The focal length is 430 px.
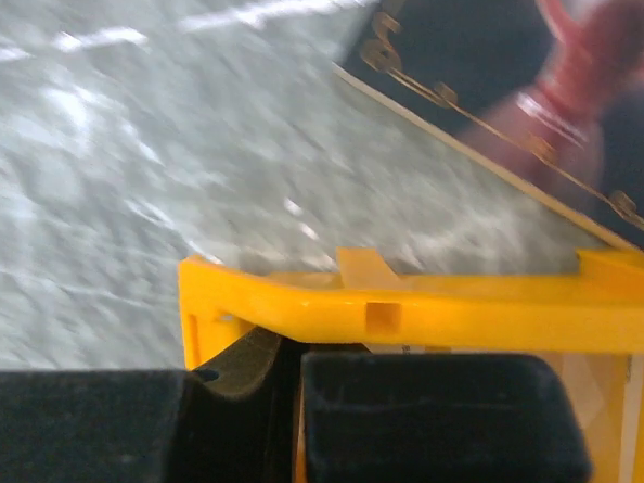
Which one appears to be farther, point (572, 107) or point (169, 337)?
point (169, 337)

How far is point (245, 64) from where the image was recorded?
0.151 metres

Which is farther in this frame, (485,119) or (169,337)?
(169,337)

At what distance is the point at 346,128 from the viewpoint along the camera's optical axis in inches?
6.07

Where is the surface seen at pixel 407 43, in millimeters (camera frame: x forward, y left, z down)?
(142, -28, -66)

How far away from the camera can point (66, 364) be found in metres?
0.165

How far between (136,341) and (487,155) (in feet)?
0.482

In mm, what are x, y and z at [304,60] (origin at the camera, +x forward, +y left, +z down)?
(151, 6, -64)

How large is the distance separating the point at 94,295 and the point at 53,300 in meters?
0.016

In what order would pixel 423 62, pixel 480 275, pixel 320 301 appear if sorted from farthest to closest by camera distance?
pixel 480 275, pixel 423 62, pixel 320 301

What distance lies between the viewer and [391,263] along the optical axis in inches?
6.36

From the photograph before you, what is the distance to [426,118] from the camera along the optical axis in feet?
0.473

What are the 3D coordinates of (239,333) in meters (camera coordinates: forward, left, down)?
(0.125, 0.024, 0.027)

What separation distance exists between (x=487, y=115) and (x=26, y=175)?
166mm

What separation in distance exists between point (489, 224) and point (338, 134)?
0.065 meters

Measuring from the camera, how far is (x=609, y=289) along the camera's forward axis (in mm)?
139

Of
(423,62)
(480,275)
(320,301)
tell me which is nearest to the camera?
(320,301)

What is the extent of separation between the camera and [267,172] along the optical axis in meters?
0.156

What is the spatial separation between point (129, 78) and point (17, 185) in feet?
0.189

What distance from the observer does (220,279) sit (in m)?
0.113

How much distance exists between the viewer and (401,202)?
0.519 ft

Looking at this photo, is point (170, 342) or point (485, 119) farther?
point (170, 342)

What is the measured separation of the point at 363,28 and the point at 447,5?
1.12 inches
